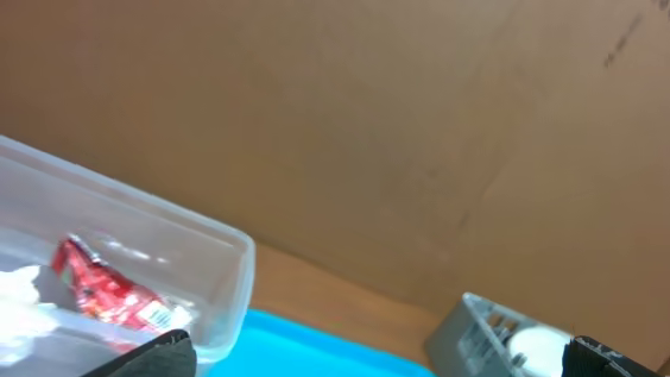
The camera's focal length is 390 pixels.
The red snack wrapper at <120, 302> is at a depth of 328 millimetres.
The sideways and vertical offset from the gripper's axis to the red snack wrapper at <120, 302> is 223 millimetres left and 139 millimetres down.
